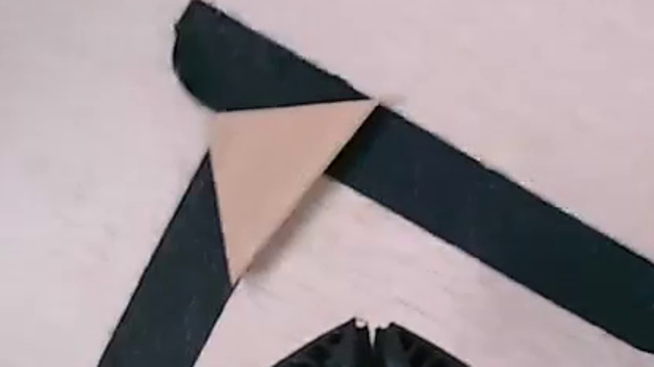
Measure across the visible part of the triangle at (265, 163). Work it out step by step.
True size ≈ 2.5 cm
Edges: (211, 120), (304, 194)
Size in the image = √((304 - 211)² + (194 - 120)²) = 119 px
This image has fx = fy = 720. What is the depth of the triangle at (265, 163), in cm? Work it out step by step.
Distance = focal length · true size / size in the image = 720 · 2.5 / 119 = 15.1 cm
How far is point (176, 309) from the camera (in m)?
0.158
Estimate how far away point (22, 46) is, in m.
0.147
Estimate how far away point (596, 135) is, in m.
0.155
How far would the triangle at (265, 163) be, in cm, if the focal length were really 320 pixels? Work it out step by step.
Distance = focal length · true size / size in the image = 320 · 2.5 / 119 = 6.7 cm
